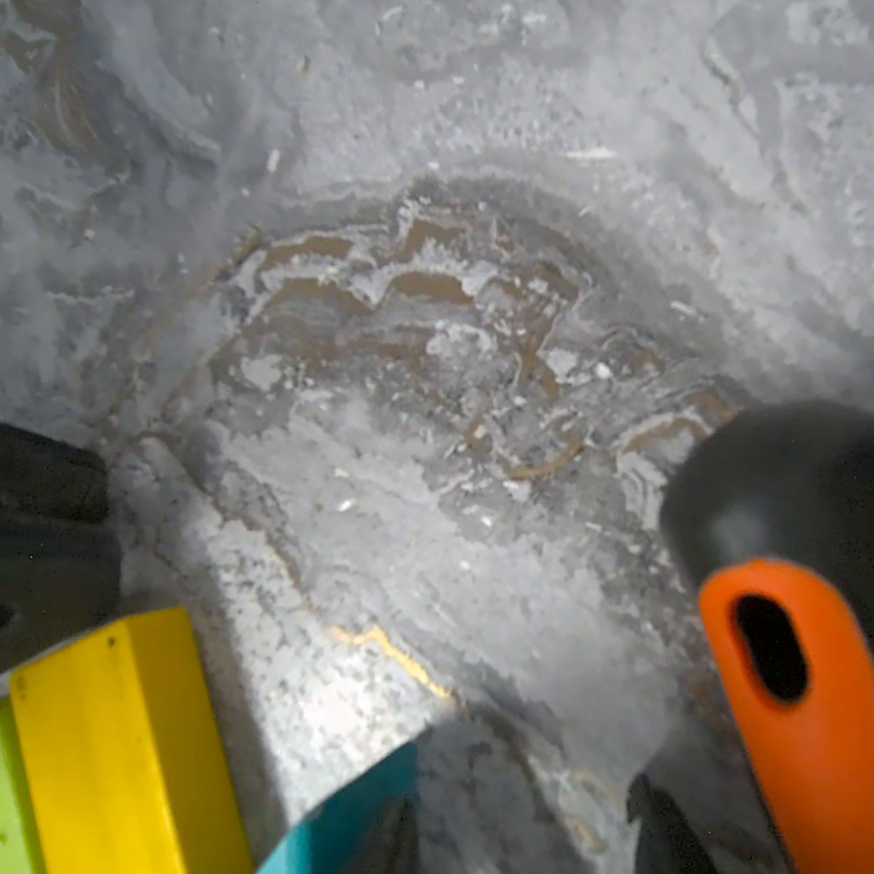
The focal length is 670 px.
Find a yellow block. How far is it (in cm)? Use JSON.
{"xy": [133, 796], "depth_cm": 10.6}
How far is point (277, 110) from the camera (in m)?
0.123
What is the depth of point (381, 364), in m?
0.114
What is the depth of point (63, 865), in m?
0.109
